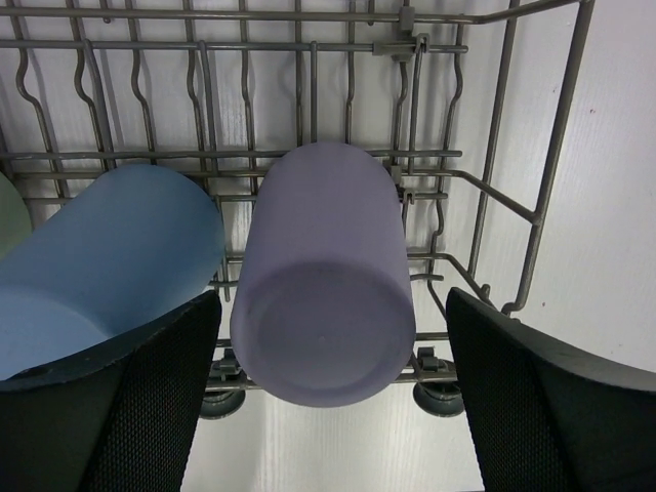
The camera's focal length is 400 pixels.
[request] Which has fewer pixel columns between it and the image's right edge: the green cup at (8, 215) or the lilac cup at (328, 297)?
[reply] The lilac cup.
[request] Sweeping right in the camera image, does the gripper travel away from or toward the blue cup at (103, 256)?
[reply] Away from.
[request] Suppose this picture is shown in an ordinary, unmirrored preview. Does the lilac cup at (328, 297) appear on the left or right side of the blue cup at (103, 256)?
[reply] Right.
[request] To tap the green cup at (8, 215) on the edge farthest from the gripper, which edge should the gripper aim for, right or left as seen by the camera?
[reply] Left.
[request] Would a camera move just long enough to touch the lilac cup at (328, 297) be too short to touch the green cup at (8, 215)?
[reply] Yes.
